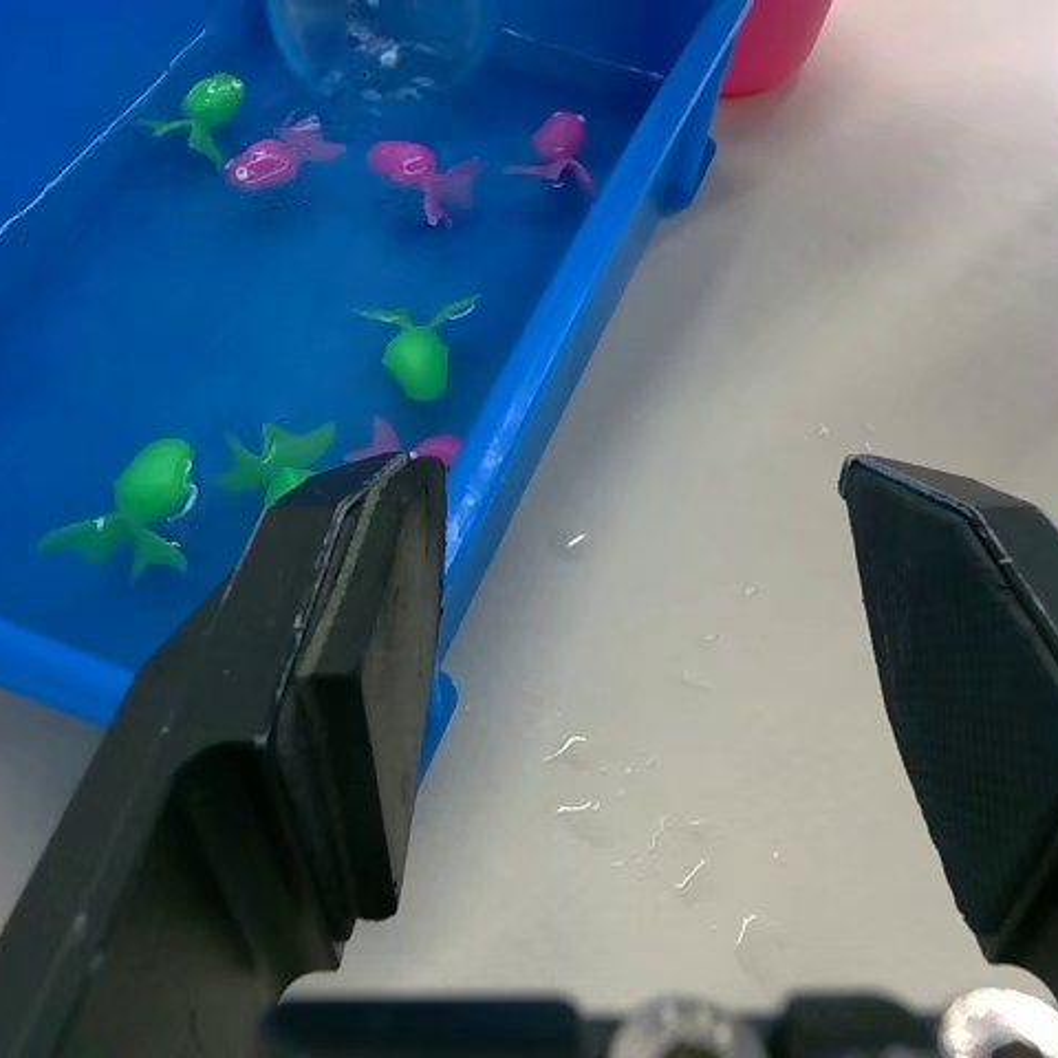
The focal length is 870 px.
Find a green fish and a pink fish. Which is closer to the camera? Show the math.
Green fish: pixel (155, 490), depth: about 20.5 cm
Pink fish: pixel (404, 164), depth: about 27.4 cm
Compare the depths: 20.5 < 27.4
Answer: green fish
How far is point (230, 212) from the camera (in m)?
0.269
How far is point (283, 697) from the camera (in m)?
0.055
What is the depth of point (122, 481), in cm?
20.6
